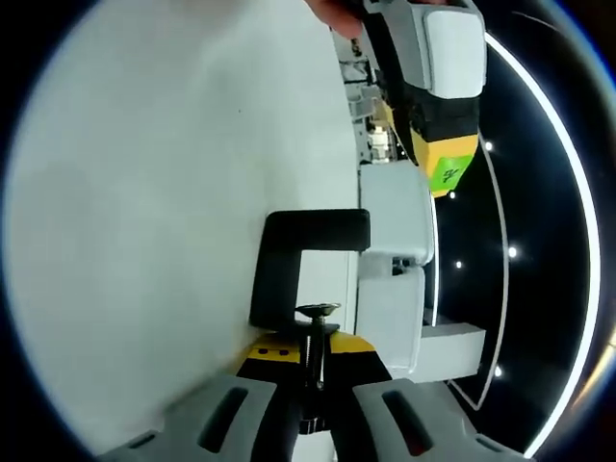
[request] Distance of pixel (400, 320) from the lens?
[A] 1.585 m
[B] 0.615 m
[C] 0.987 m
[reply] [B]
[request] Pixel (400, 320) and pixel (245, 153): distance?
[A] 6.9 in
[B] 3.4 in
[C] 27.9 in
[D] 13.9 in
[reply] [C]
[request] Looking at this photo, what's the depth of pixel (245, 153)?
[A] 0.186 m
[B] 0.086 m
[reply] [B]
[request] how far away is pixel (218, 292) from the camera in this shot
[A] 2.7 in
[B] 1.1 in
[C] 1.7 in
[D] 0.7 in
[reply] [A]
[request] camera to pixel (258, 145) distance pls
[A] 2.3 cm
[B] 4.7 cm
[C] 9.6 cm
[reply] [C]
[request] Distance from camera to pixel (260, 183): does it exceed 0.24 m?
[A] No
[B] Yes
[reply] [A]
